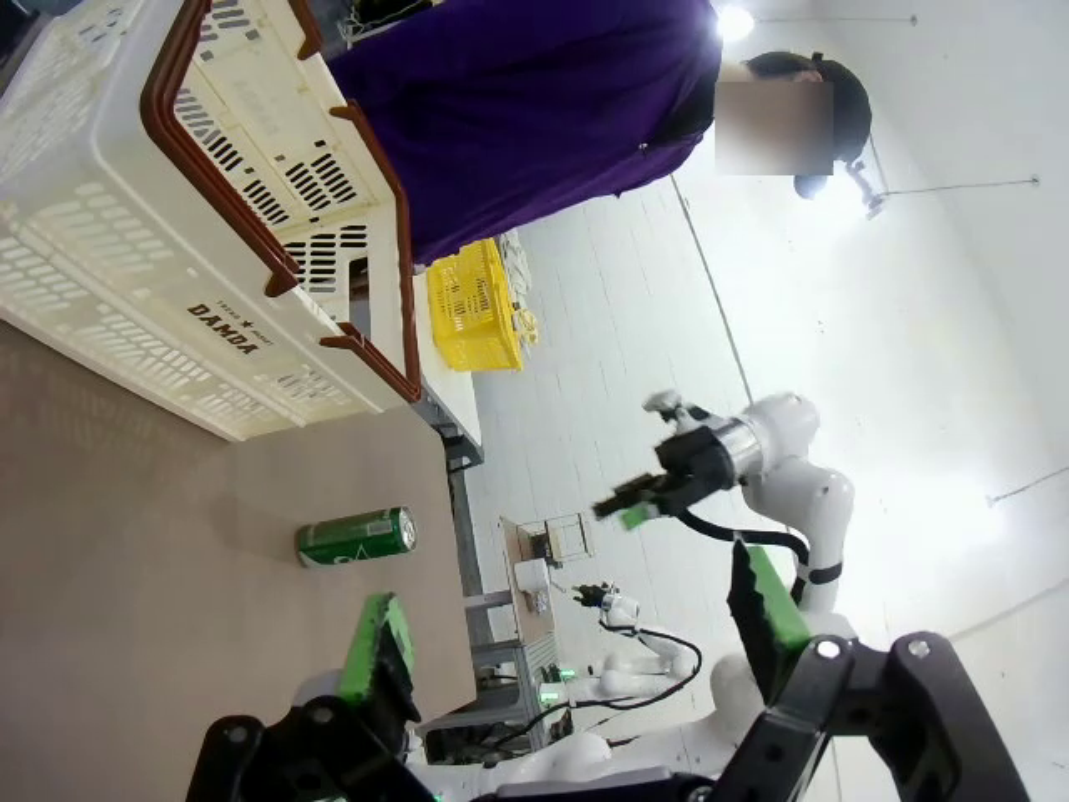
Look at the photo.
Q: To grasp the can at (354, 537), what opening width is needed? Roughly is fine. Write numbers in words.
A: five centimetres
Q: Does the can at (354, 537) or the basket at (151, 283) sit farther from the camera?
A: the can
